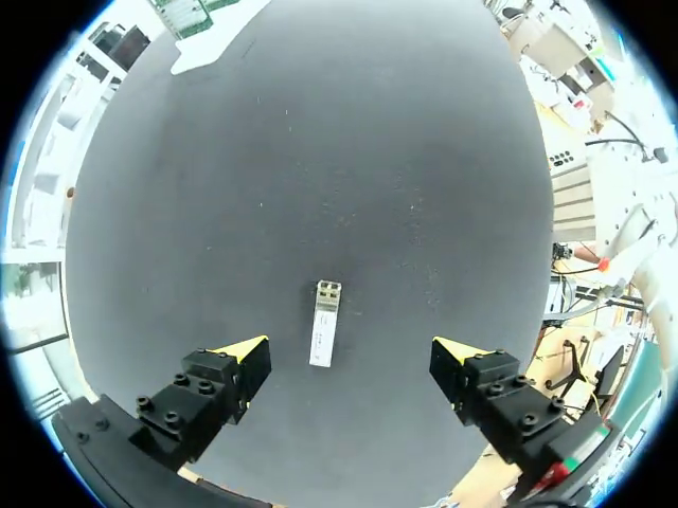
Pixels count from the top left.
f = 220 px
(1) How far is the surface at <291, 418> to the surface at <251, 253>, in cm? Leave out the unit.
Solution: 12.4
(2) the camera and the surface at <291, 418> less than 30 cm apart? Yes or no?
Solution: yes
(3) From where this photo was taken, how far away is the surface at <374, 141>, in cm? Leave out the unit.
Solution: 13.8
